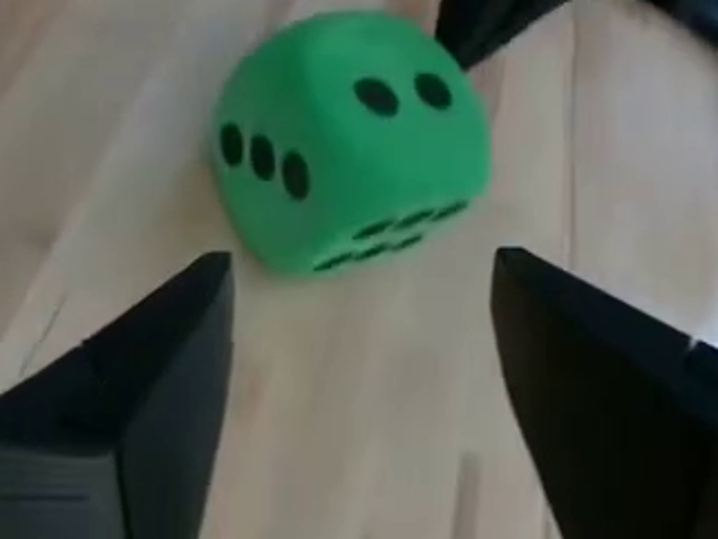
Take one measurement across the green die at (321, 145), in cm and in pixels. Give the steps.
True size ≈ 10.3 cm
Edge pixels: (216, 181), (475, 94)
Apparent size = √((475 − 216)² + (181 − 94)²) = 273 px
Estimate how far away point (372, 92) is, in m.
0.247
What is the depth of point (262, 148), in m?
0.259
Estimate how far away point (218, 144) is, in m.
0.281
